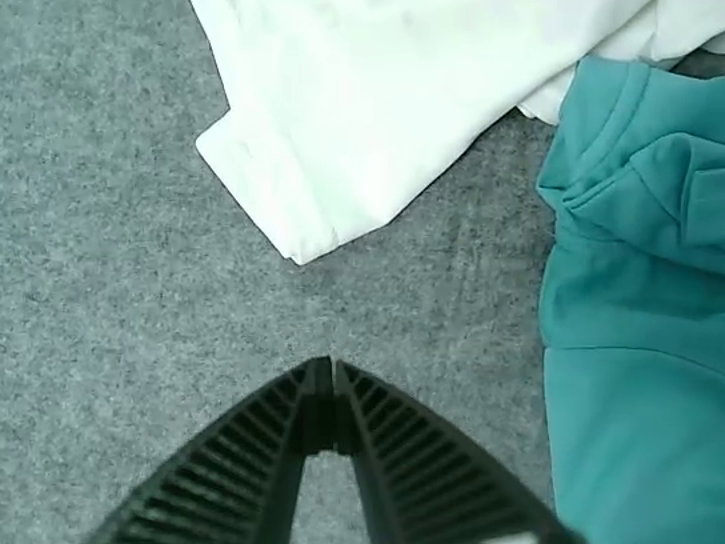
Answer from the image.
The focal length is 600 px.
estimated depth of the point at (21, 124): 34 cm
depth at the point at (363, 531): 27 cm
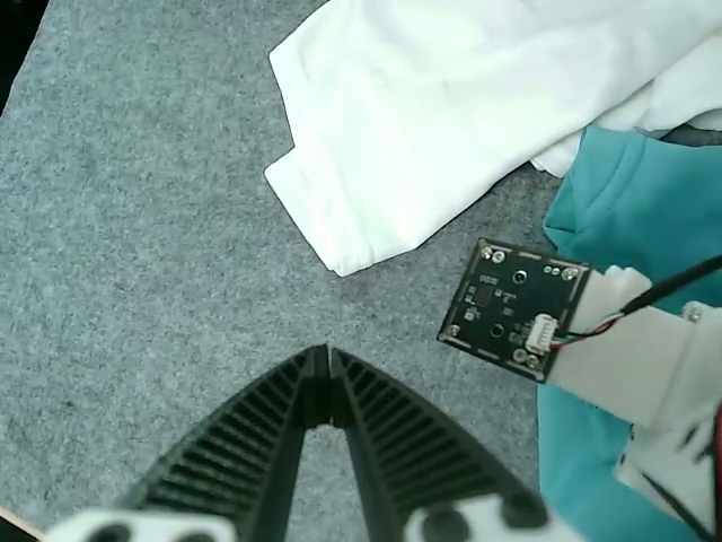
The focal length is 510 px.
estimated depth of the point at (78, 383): 33 cm
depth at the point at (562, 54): 24 cm
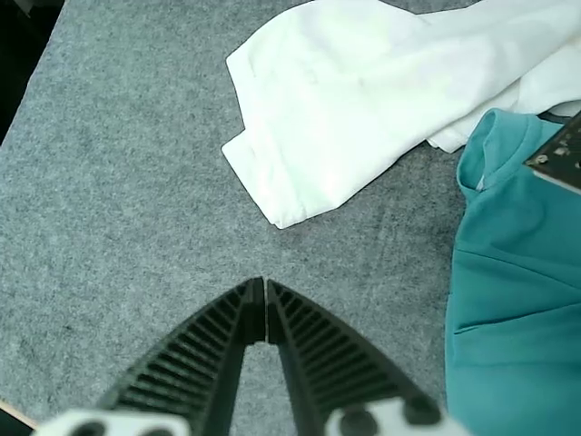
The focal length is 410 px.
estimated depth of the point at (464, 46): 25 cm
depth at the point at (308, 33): 31 cm
